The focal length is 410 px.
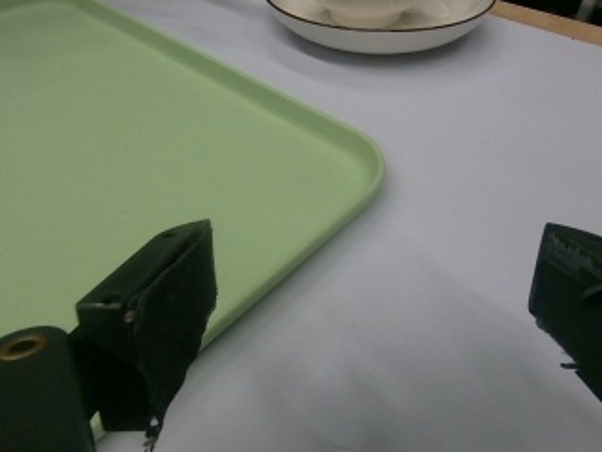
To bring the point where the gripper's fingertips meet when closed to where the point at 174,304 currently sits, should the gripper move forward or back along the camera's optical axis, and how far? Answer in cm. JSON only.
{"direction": "back", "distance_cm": 3.5}

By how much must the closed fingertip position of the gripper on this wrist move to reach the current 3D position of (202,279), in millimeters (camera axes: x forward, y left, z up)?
(-24, 38, -5)

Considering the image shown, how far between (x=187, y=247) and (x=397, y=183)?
0.483 ft

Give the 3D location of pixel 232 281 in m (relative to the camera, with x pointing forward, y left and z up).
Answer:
(0.170, 0.028, -0.023)

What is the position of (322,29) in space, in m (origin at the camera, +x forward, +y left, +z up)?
(0.270, -0.015, 0.130)

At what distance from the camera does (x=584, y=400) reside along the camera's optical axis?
131 millimetres

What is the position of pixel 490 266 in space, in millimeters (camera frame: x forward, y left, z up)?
(170, -82, -17)

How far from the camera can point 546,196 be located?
0.644ft

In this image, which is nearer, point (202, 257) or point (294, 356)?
point (202, 257)

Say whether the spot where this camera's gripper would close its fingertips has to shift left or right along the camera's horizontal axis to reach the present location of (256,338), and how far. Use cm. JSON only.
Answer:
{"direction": "left", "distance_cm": 3.4}

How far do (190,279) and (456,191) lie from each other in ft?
0.519

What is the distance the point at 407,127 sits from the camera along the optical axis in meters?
0.240

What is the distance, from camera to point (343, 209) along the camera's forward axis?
0.603 feet

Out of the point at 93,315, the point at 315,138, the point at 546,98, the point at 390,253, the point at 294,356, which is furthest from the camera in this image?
the point at 546,98

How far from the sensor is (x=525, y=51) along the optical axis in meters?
0.299

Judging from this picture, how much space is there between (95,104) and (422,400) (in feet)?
0.829

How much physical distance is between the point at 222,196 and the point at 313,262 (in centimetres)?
5.9

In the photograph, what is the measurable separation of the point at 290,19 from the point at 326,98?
69 mm

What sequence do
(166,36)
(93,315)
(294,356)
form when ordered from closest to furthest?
(93,315)
(294,356)
(166,36)

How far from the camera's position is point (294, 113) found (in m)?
0.237

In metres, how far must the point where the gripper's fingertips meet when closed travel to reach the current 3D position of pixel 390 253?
0.070

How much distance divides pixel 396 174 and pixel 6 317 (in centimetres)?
18.1

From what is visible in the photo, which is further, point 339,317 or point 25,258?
point 25,258

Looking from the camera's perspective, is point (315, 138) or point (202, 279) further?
point (315, 138)

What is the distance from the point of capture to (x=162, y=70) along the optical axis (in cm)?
28.9

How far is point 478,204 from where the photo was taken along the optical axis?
0.195m

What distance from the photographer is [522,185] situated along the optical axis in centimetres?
20.3
